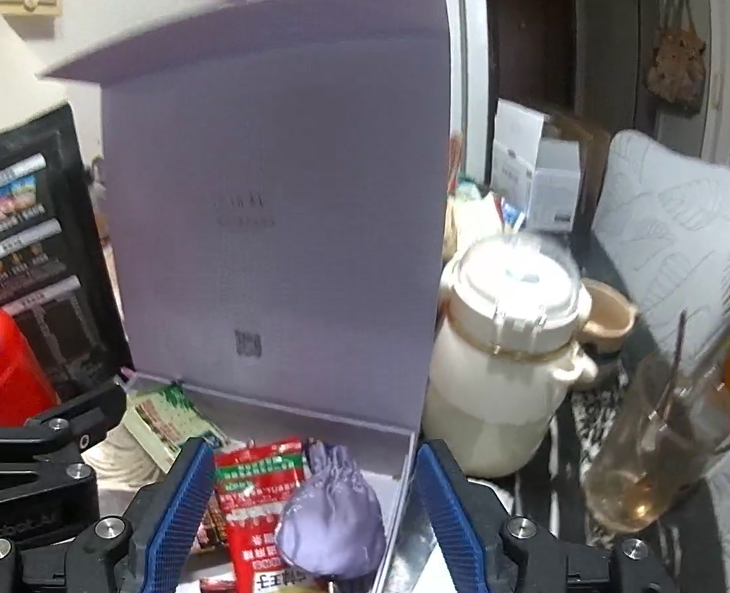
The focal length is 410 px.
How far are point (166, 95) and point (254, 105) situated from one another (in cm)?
6.2

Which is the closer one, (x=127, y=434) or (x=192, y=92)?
(x=192, y=92)

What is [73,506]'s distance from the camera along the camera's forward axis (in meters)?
0.081

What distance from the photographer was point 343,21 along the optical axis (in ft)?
0.524

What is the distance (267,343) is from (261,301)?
0.028 metres

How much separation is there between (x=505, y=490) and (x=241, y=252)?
245 mm

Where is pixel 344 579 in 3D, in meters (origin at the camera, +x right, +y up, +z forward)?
(-0.007, -0.144, 0.174)

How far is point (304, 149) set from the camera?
200 millimetres

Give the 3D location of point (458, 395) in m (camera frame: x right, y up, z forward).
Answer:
(0.056, -0.057, 0.234)

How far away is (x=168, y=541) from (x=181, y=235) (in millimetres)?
201

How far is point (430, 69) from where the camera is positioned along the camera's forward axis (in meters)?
0.172

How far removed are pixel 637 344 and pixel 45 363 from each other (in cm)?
60.8

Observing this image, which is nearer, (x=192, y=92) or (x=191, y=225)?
(x=192, y=92)

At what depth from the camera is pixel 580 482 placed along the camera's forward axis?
26.6cm

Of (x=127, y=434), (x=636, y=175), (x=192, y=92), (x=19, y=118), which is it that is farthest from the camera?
(x=636, y=175)

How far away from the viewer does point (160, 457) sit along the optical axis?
22.0 cm

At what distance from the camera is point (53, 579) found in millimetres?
49

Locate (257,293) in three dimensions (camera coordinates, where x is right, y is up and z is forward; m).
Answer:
(-0.063, 0.002, 0.236)

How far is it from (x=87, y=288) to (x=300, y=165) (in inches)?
8.25

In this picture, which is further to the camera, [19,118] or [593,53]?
[593,53]

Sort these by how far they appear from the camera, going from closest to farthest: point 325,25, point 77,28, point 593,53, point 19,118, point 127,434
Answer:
point 325,25 → point 127,434 → point 19,118 → point 77,28 → point 593,53

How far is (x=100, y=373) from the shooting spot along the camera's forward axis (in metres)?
0.305

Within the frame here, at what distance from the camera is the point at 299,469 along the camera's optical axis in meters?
0.230
